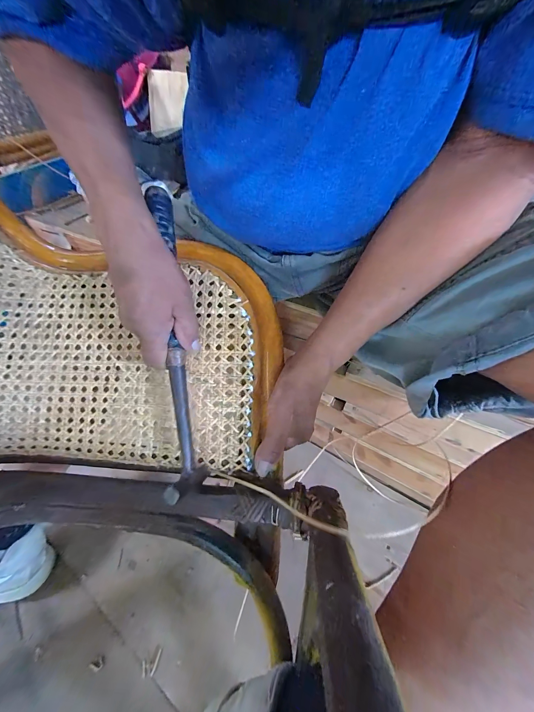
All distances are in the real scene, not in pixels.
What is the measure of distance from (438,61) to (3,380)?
0.474 meters

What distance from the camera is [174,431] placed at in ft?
0.997

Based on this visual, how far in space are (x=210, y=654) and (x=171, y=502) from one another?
0.300 m

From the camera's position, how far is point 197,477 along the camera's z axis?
0.268 metres

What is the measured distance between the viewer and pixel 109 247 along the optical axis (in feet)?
0.756

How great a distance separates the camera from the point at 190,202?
0.349m

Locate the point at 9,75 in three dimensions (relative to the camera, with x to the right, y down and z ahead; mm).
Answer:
(-678, -738, 714)

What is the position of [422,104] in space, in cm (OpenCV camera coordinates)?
(10.0, -16.0, 17.3)

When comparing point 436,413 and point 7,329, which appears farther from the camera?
point 7,329

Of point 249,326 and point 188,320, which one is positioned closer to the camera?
point 188,320

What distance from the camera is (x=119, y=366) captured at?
318 millimetres

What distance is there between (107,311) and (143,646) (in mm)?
462

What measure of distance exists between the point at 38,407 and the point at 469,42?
473 millimetres

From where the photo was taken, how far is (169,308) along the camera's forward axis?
0.793ft

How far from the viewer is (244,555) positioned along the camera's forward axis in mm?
273

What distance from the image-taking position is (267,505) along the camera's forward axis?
0.264 meters

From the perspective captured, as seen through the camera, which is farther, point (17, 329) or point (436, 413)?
point (17, 329)

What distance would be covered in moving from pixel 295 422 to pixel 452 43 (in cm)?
27.9

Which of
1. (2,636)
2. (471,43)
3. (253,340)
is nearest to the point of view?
(471,43)

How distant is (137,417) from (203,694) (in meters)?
0.357

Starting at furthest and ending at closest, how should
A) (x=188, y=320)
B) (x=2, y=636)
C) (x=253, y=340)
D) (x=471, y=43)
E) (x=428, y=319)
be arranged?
(x=2, y=636)
(x=253, y=340)
(x=188, y=320)
(x=428, y=319)
(x=471, y=43)

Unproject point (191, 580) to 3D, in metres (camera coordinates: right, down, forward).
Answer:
(-0.118, 0.352, 0.425)

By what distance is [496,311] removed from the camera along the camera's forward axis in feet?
0.590
